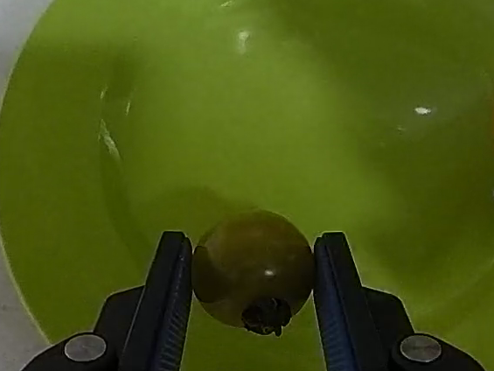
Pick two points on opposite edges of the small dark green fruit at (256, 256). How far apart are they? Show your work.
Real size: about 2.7 cm
Endpoints: (237, 328), (269, 212)
Size in the image = sqrt((269 - 237)^2 + (328 - 212)^2) = 120 px
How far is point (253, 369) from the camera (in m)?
0.14
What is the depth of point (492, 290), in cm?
14.8
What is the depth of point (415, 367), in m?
0.07
